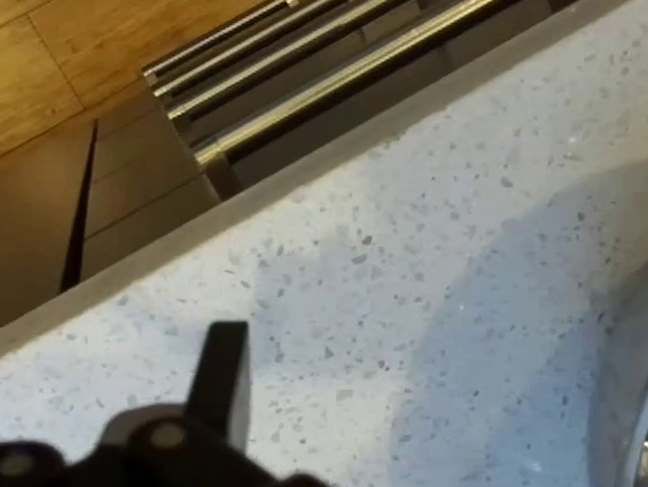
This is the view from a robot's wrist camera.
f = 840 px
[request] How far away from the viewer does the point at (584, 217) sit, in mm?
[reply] It's 287 mm away.
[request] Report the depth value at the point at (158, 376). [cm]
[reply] The camera is 26.4 cm from the point at (158, 376).
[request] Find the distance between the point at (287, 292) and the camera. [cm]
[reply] It's roughly 26.8 cm from the lens.
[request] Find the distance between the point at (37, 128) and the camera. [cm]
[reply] It's 110.5 cm away.
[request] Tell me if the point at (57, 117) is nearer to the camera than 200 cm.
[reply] Yes.
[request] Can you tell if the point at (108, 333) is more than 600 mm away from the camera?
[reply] No.
